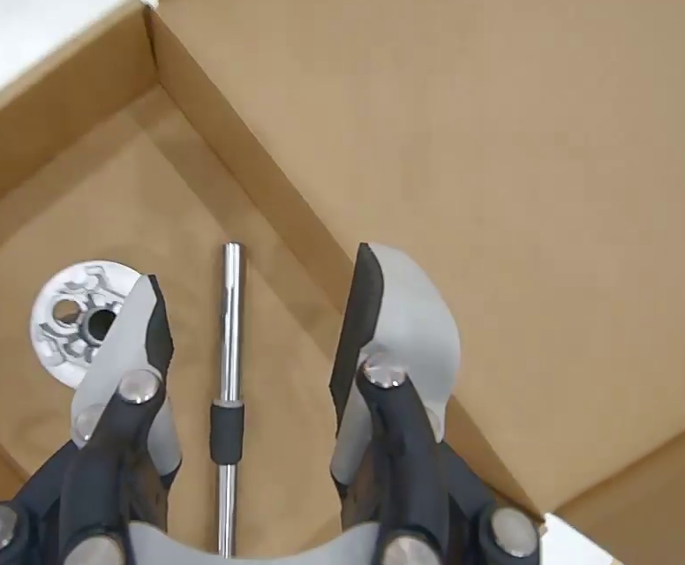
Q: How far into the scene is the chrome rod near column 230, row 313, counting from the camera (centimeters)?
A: 23.5 centimeters
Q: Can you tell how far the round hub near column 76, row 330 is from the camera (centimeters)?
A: 21.6 centimeters
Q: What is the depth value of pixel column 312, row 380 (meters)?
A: 0.268 meters
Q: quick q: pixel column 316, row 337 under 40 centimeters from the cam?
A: yes
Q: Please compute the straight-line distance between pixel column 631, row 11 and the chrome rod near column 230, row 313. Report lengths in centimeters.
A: 23.9 centimeters
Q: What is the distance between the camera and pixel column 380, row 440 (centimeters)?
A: 8.1 centimeters
